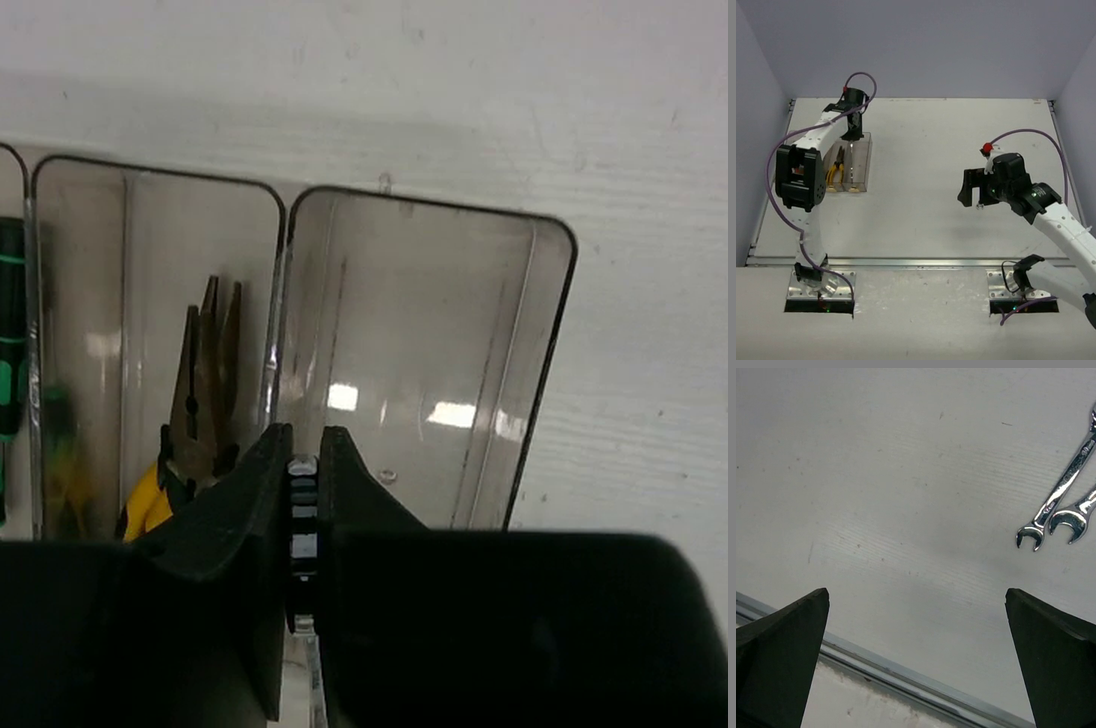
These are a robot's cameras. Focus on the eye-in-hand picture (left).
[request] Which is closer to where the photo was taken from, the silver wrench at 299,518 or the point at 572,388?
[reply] the silver wrench at 299,518
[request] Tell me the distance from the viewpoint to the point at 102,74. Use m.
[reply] 0.212 metres
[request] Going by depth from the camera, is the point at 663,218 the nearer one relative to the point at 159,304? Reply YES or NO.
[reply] YES
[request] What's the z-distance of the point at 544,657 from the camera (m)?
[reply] 0.030 metres
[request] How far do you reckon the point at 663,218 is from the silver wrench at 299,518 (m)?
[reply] 0.162 metres
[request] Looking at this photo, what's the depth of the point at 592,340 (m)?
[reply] 0.217 metres
